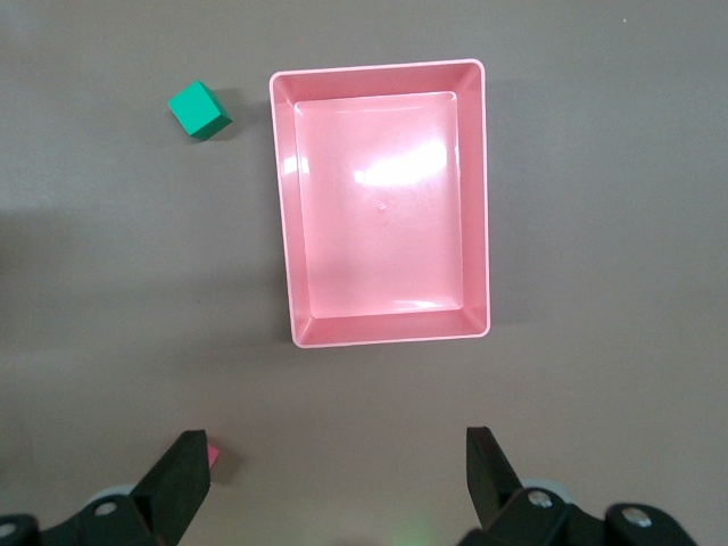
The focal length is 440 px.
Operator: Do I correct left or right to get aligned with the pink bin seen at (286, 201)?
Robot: Left.
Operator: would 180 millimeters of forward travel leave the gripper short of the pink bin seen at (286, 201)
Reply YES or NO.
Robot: YES.
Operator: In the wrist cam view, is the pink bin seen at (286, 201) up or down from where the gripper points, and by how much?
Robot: Up: 104 millimeters.
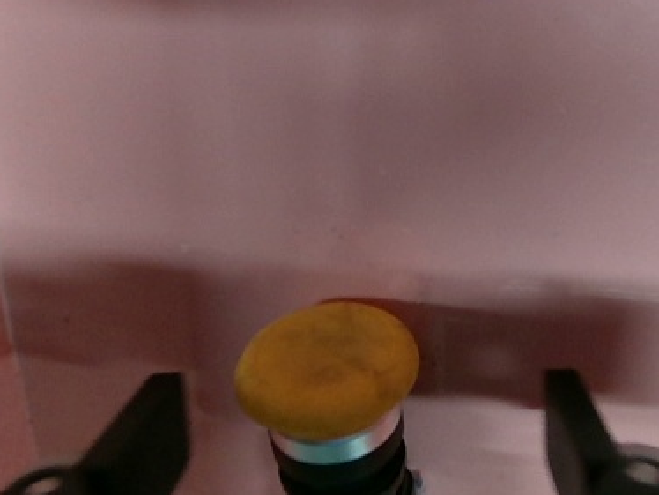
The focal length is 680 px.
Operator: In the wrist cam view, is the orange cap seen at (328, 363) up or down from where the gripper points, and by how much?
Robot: Up: 15 millimeters.
